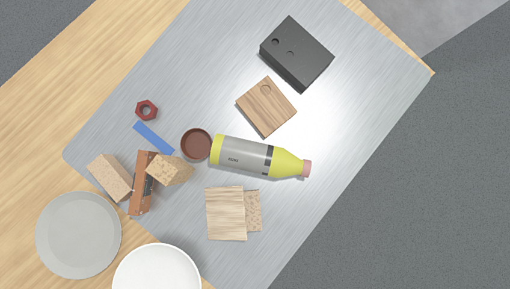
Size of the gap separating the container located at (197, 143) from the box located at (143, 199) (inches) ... 1.8
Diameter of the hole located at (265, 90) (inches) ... 0.8
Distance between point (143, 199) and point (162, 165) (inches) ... 4.4
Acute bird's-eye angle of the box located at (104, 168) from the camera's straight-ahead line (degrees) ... 38
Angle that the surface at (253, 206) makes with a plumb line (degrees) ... 90
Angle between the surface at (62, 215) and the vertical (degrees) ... 90
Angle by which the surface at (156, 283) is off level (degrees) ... 0
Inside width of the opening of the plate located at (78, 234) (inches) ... 5.8
